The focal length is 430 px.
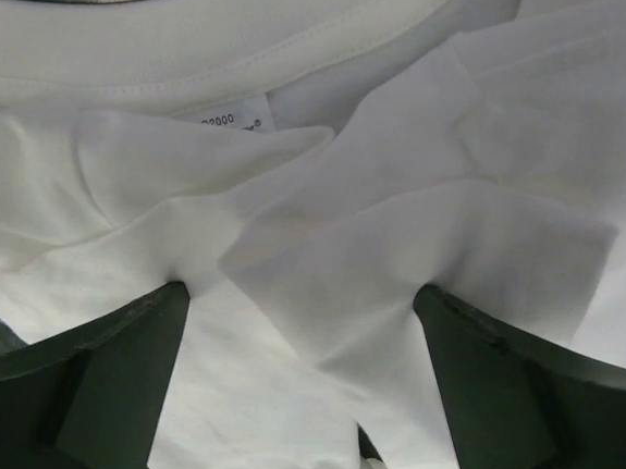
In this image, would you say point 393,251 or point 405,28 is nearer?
point 405,28

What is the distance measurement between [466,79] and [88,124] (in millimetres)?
105

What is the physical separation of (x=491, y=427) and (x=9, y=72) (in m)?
0.154

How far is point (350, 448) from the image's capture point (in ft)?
0.587

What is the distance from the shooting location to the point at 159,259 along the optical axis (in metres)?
0.138

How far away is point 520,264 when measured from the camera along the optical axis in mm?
132

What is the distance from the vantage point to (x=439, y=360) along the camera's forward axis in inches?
5.19

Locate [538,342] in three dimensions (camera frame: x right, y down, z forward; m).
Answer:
(0.051, 0.024, 0.095)

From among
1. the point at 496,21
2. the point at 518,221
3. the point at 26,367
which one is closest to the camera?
the point at 26,367

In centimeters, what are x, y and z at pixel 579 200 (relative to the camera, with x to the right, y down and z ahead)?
(7.7, -1.0, 12.2)

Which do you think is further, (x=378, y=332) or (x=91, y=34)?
(x=378, y=332)

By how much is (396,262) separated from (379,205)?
0.020 m

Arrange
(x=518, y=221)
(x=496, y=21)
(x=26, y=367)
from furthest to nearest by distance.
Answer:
(x=518, y=221) → (x=496, y=21) → (x=26, y=367)

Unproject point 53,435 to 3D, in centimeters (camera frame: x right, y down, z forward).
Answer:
(-4.6, 3.5, 7.3)

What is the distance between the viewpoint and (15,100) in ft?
0.396

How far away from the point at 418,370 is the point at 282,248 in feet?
0.229

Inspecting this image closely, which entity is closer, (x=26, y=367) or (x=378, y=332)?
(x=26, y=367)

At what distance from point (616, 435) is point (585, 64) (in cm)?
9.2

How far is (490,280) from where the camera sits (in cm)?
13.6

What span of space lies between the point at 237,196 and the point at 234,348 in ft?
0.204

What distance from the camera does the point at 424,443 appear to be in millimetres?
170

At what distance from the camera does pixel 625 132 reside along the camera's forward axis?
4.39 inches

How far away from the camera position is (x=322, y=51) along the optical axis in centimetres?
11.2
